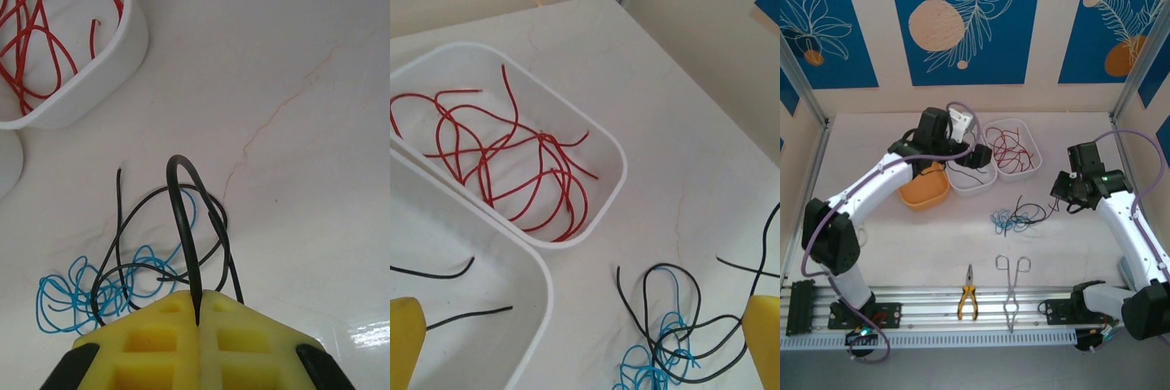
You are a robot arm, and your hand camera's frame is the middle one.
The white tray at [613, 195] is at a depth of 32.6 centimeters.
To bring the tool in line with the white tray at [613, 195], nudge it right.
